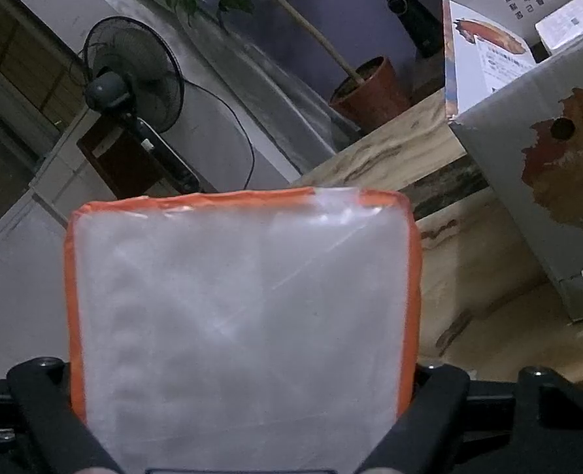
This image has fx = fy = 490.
[request] Calculate the distance from the tissue pack at (244, 333) to the point at (443, 327).
1: 0.22 m 2: 0.45 m 3: 0.91 m 4: 0.11 m
[reply] 2
[request] Distance, the point at (507, 120) to the point at (441, 53)?
1: 4.51 m 2: 2.54 m 3: 1.43 m
[reply] 3
[request] In this image, which is closer: the tissue pack at (244, 333) or the point at (357, 72)?
1: the tissue pack at (244, 333) 2: the point at (357, 72)
[reply] 1
[request] Depth estimate for the point at (441, 53), please.
1: 0.96 m 2: 1.53 m
[reply] 2
[request] Looking at this photo, what's the depth of the point at (507, 120)?
1: 0.27 m 2: 0.19 m 3: 0.39 m 4: 0.13 m
[reply] 1
